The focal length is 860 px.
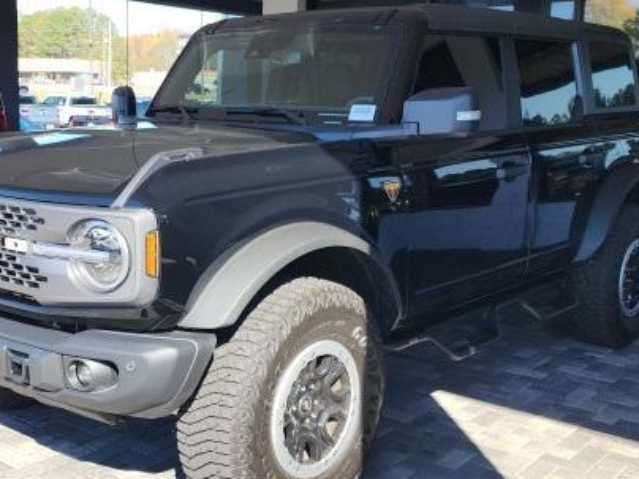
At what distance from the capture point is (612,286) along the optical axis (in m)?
5.07

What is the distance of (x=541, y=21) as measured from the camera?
15.2 feet

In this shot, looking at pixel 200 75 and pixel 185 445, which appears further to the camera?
pixel 200 75

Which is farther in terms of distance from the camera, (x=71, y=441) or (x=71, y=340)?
(x=71, y=441)

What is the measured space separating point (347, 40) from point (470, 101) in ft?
2.36

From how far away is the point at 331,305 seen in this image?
3.03 m

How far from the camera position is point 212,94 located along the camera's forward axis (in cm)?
424

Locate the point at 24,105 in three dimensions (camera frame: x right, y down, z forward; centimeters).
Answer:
(-1053, -480, 3040)

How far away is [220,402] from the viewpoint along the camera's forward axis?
9.00 ft

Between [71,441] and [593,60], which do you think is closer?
[71,441]

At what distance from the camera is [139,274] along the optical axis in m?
2.56

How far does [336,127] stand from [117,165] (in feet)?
3.47

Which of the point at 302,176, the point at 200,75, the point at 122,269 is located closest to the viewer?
the point at 122,269

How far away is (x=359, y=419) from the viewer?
322 cm

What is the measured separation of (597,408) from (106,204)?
2.83 metres

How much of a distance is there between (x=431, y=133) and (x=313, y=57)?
0.73 m

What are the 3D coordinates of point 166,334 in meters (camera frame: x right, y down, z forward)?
(-0.48, 0.30, 2.70)

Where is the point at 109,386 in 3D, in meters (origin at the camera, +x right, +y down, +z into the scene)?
(-0.64, 0.45, 2.60)

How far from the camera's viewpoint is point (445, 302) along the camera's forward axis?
3838 mm

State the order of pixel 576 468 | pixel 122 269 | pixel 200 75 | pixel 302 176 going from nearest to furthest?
pixel 122 269, pixel 302 176, pixel 576 468, pixel 200 75

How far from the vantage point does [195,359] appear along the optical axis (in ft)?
8.71

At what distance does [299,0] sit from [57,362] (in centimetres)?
749

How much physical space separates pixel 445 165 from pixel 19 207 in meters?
1.80
